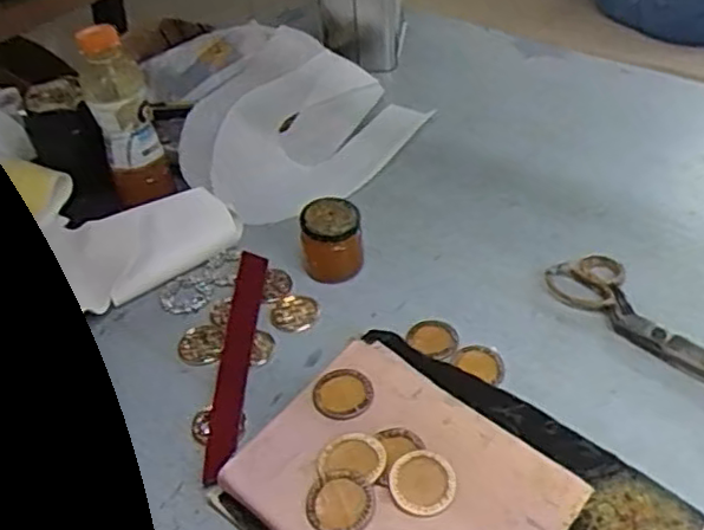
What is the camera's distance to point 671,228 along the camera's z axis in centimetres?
76.2

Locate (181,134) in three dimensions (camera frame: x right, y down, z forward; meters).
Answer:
(-0.209, -0.160, 0.907)

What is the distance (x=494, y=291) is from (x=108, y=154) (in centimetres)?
45.2

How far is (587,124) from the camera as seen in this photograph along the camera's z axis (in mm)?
901

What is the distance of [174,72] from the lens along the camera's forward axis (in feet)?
3.35

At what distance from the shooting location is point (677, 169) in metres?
0.83

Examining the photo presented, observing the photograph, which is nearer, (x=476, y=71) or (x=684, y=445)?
(x=684, y=445)

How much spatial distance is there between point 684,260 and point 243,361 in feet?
1.45

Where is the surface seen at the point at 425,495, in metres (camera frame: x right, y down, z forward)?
(0.051, 0.160, 0.514)

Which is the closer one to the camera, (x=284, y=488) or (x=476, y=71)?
(x=284, y=488)

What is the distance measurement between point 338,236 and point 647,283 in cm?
29.8

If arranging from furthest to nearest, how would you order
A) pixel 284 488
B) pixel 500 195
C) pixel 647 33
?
pixel 647 33 > pixel 500 195 > pixel 284 488

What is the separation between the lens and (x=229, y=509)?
559 millimetres

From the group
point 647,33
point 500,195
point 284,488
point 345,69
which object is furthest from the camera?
point 647,33

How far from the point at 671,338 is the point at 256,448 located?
0.36 m

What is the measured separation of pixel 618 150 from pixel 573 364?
33.0cm

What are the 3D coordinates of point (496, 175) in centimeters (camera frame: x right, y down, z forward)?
(16.4, -10.1, 83.6)

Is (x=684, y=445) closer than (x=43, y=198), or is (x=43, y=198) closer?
(x=684, y=445)

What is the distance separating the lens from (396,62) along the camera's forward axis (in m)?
1.10

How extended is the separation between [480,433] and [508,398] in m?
0.04

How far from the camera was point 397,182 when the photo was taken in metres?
0.85

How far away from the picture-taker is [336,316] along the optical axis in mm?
709

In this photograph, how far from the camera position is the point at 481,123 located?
0.92 m
